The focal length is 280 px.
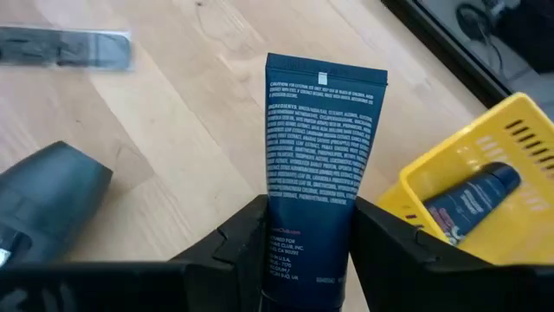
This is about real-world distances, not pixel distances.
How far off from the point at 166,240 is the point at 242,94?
0.407ft

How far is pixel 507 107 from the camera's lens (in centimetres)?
21.9

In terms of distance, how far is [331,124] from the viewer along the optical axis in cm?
9.1

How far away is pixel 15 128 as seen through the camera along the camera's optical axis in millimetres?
180

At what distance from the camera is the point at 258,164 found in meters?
0.209

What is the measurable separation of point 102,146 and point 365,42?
25.5cm

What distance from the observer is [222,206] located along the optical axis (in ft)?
0.627

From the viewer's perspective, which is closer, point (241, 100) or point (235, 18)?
point (241, 100)

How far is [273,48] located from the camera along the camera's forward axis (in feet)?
0.839

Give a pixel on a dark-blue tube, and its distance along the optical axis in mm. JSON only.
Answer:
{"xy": [316, 165], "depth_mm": 91}

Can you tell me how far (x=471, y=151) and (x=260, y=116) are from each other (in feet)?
0.601

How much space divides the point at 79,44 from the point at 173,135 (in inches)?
4.07

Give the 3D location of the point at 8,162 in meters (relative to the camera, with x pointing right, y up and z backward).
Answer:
(-0.166, -0.002, -0.171)

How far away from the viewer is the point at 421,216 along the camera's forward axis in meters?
0.164

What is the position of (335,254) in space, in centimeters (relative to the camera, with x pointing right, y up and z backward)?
(1.9, -3.1, -9.2)

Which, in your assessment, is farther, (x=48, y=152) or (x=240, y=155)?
(x=240, y=155)

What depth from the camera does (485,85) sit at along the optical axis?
0.950 feet

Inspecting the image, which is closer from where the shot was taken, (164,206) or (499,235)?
(164,206)
